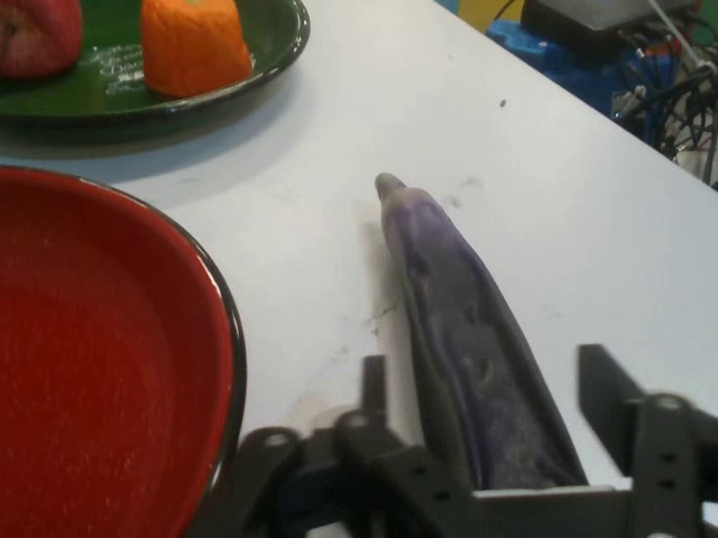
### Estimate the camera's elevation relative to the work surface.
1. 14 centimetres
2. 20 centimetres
2. 20 centimetres

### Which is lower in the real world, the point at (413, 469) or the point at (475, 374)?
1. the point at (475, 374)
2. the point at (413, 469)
1. the point at (475, 374)

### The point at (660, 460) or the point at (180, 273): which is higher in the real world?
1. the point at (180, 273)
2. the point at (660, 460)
2. the point at (660, 460)

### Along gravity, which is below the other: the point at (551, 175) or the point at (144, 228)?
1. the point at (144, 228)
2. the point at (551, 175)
2. the point at (551, 175)

